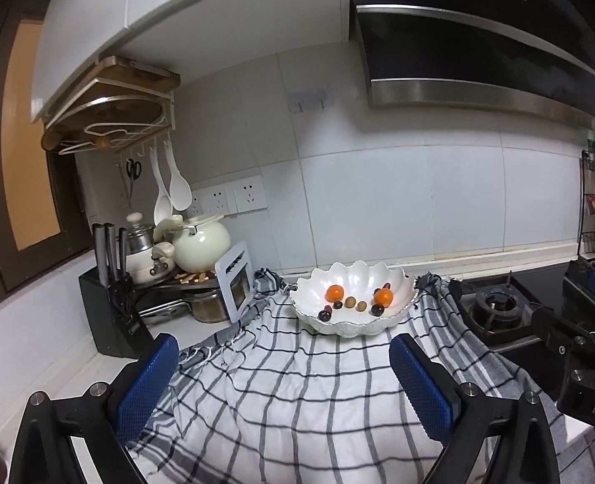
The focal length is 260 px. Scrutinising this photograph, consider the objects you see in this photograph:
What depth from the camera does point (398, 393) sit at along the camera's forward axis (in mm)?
324

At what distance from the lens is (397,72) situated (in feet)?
1.398

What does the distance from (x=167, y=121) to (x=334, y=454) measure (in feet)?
2.500

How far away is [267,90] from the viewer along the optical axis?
23.25 inches

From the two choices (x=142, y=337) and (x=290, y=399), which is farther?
(x=142, y=337)

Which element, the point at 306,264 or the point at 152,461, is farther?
the point at 306,264

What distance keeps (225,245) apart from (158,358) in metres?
0.564

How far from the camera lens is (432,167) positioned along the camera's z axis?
23.08 inches

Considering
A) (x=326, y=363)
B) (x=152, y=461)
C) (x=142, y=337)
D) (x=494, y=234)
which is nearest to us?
(x=152, y=461)

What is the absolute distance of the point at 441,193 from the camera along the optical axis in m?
0.602

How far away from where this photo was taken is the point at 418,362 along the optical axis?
0.278ft

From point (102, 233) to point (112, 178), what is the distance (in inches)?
12.65

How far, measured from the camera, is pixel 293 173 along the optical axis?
0.653 metres

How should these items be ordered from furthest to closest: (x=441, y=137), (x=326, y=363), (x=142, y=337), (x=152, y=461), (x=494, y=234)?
(x=494, y=234)
(x=441, y=137)
(x=142, y=337)
(x=326, y=363)
(x=152, y=461)

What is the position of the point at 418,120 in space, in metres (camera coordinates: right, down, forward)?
(0.312, -0.314, 0.555)

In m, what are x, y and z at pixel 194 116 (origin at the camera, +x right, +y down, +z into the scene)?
(-0.290, -0.368, 0.636)

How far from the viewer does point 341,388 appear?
36.1 cm

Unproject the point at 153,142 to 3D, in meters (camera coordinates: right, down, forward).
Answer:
(-0.382, -0.275, 0.576)

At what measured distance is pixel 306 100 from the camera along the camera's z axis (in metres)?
0.586

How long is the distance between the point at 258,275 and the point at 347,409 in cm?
46.9

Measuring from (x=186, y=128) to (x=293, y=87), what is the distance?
0.325 meters

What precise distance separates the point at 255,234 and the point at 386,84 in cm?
52.1
